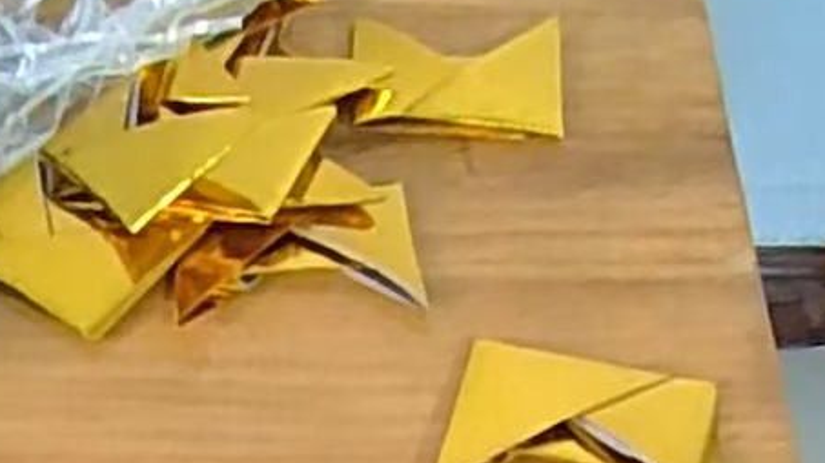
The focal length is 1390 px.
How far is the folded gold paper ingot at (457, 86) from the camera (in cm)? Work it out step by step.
Endpoints: (349, 56), (562, 52)
True size ~ 9.8 cm
Apparent size = sqrt((562 - 349)**2 + (56 - 52)**2) = 213 px
Depth = focal length * true size / apparent size = 1390 * 9.8 / 213 = 64.0 cm
